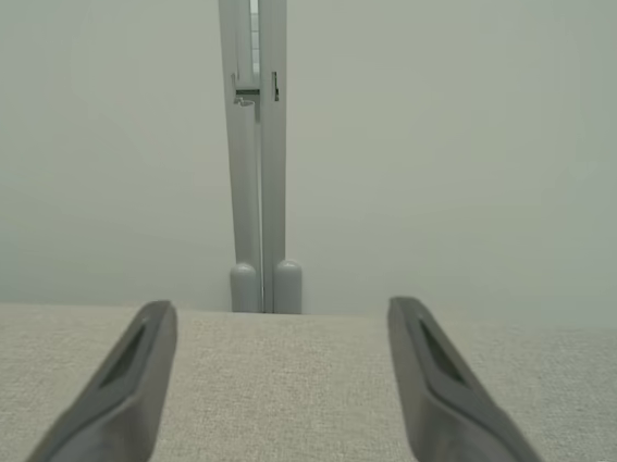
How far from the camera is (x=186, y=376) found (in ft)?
1.140

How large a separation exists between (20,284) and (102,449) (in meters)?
0.755

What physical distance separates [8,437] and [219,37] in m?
0.475

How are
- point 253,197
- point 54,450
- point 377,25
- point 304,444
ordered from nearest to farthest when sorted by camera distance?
point 54,450
point 304,444
point 377,25
point 253,197

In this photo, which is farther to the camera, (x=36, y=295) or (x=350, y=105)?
(x=36, y=295)

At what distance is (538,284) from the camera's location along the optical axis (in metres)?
0.737

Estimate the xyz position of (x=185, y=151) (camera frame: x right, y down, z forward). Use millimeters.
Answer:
(-152, -97, 660)

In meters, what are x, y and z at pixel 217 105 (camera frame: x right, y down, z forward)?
(-0.109, -0.147, 0.642)

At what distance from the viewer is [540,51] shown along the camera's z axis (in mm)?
625

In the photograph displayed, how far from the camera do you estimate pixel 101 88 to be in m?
0.628

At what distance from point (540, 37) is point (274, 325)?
1.464 ft

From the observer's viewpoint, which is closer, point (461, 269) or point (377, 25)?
point (377, 25)

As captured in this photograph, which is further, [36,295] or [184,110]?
[36,295]

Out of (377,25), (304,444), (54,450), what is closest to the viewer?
(54,450)

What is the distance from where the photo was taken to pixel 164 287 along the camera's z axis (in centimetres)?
72.9

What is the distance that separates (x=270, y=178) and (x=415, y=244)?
206 millimetres

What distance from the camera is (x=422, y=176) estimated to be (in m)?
0.678

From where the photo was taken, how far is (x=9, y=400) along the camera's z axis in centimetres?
31.6

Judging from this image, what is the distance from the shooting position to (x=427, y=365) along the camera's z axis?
91 millimetres

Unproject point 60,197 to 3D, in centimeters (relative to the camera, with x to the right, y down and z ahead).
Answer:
(-32.2, -4.4, 67.5)

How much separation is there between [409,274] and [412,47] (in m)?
0.284

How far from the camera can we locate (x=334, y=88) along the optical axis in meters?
0.640

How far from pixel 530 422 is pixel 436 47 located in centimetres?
43.7
